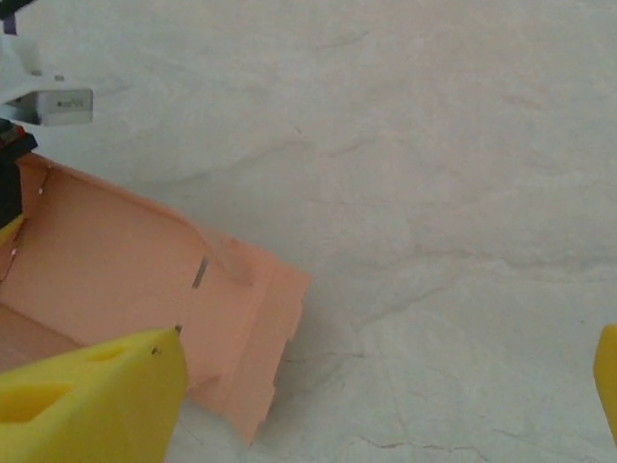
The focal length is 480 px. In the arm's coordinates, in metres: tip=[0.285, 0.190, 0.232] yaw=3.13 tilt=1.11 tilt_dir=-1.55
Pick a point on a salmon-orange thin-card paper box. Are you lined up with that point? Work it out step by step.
Salmon-orange thin-card paper box: at (102, 266)
Spot straight below the gripper: below the image
Error right in the image ≈ -0.200 m
Error up in the image ≈ 0.113 m
Image right, in the arm's axes = (cos(yaw), sin(yaw)) = (cos(3.13), sin(3.13)) = (-1.000, 0.012)
Image up, in the arm's axes = (-sin(yaw), cos(yaw)) = (-0.012, -1.000)
Move = error right * image right + error up * image up = -0.200 * (-1.000, 0.012) + 0.113 * (-0.012, -1.000) = (0.199, -0.115) m
Target = tip + move = (0.285, 0.190) + (0.199, -0.115) = (0.484, 0.075) m
Distance to move = sqrt(0.199^2 + (-0.115)^2) = 0.230 m
Lined up (within 0.02 m)? 0.230 >= 0.02, so no
